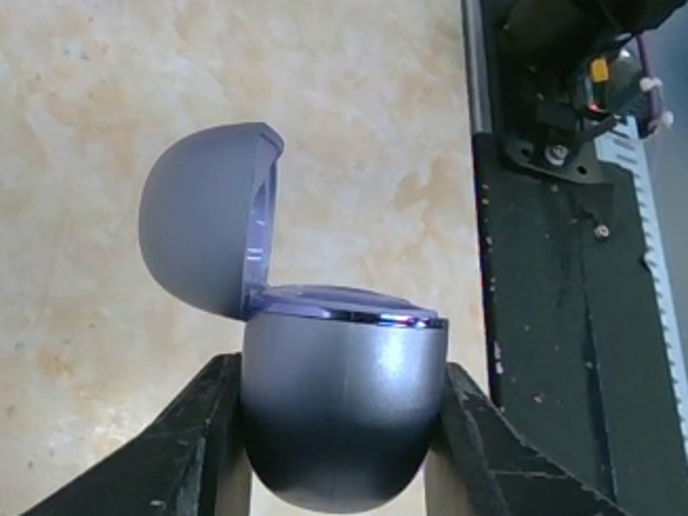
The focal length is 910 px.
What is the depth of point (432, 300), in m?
0.464
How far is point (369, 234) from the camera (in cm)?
46.5
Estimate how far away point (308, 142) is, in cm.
47.5
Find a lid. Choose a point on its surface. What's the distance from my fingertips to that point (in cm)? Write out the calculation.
Where the fingertips would meet: pixel (334, 388), depth ≈ 14.9 cm
Lid: pixel (211, 184), depth ≈ 11.7 cm
Ahead = object depth - fingertip depth = 11.7 - 14.9 = -3.2 cm
Right of the fingertips ≈ -1.6 cm
Down from the fingertips ≈ -3.0 cm
Total distance = √(ahead² + right² + down²) = √((-3.2)² + (-1.6)² + (-3.0)²) = 4.7 cm
